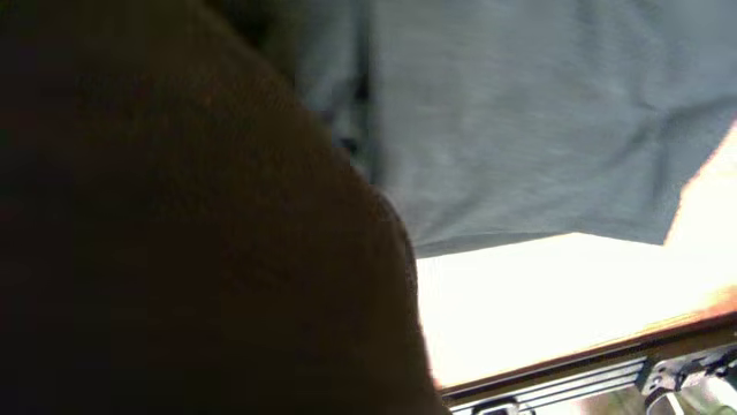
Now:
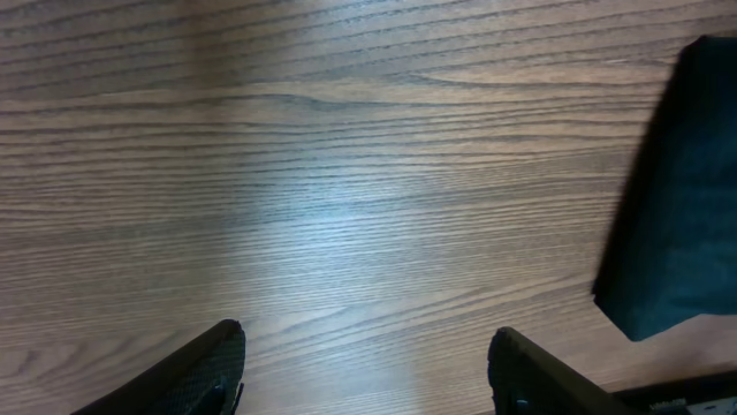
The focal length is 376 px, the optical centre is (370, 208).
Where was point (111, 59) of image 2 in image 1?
out of view
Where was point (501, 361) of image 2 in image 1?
on the gripper
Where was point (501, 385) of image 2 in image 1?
on the gripper
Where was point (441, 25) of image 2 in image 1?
out of view
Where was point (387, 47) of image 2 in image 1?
out of view
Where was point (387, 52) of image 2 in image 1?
out of view
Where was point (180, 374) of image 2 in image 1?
on the gripper
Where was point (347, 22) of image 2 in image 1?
out of view
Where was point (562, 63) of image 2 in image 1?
out of view
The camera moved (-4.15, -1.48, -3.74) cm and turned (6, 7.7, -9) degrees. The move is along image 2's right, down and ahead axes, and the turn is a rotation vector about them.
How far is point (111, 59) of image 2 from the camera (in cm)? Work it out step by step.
In image 1: out of view, so can't triangulate
Depth by eye ~ 16.4 cm
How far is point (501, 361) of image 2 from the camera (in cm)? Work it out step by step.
In image 1: it moves with the camera, so can't triangulate
Depth by eye ~ 8.9 cm
